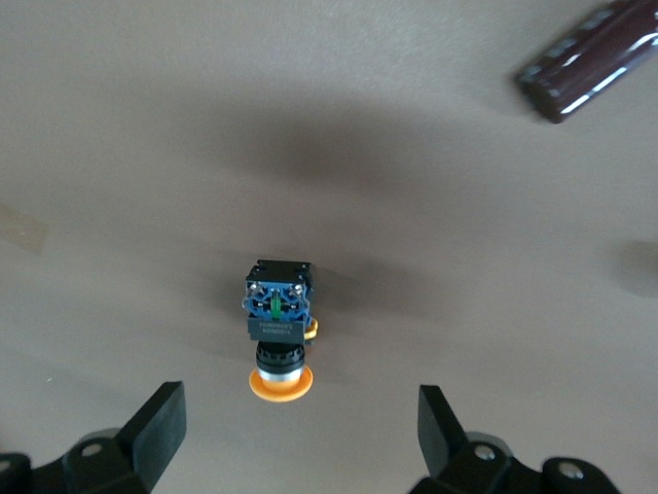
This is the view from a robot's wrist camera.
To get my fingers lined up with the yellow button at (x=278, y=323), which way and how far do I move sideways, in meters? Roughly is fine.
Left by 0.02 meters
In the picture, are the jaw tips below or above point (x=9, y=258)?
Below
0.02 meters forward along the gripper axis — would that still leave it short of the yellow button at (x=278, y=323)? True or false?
True
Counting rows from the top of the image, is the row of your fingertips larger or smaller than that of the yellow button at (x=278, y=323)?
Larger
